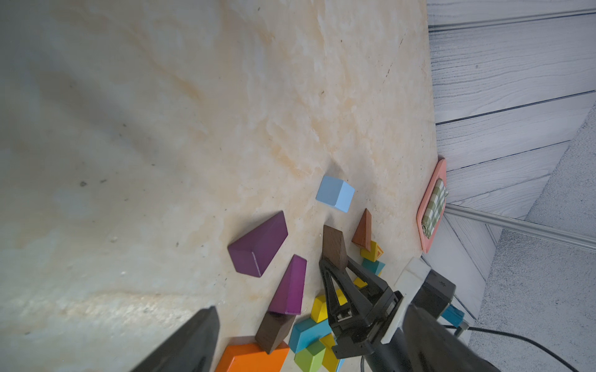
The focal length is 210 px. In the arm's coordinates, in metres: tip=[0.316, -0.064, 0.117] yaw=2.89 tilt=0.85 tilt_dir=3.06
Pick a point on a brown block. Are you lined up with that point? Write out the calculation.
Brown block: pixel (276, 324)
Going straight down, the gripper lands at: (205, 235)
Error right in the image ~ 0.048 m
Error up in the image ~ -0.113 m
Image right, in the arm's axes = (cos(yaw), sin(yaw)) = (cos(2.89), sin(2.89)) = (-0.969, 0.249)
Image up, in the arm's axes = (-sin(yaw), cos(yaw)) = (-0.249, -0.969)
Move = error right * image right + error up * image up = 0.048 * (-0.969, 0.249) + (-0.113) * (-0.249, -0.969) = (-0.018, 0.121) m
New position = tip + move = (0.316, -0.064) + (-0.018, 0.121) = (0.298, 0.057) m
Length of the move = sqrt((-0.018)**2 + 0.121**2) = 0.122 m
Lined up (within 0.02 m)? 0.122 >= 0.02, so no
